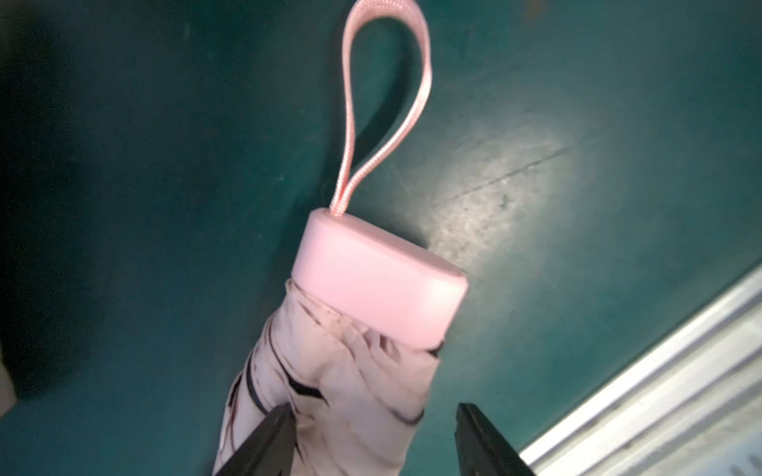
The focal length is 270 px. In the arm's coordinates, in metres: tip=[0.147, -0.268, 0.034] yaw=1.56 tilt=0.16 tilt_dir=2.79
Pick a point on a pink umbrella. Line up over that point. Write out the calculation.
Pink umbrella: pixel (350, 371)
Spot straight below the gripper: (376, 410)
Offset right in the picture ≈ -0.008 m
Offset up in the picture ≈ 0.019 m
Picture right, in the arm's axes = (cos(yaw), sin(yaw)) = (cos(1.56), sin(1.56)) = (0.011, 1.000)
Picture up, in the arm's axes = (-sin(yaw), cos(yaw)) = (-1.000, 0.011)
Move = offset right × picture right + offset up × picture up = -0.008 × (0.011, 1.000) + 0.019 × (-1.000, 0.011) = (-0.019, -0.008) m
New position = tip + move = (0.147, -0.268) + (-0.019, -0.008) = (0.128, -0.276) m
Length of the move = √((-0.019)² + (-0.008)²) = 0.021 m
Lined up before the move (within 0.02 m)? 0.021 ≥ 0.02, so no
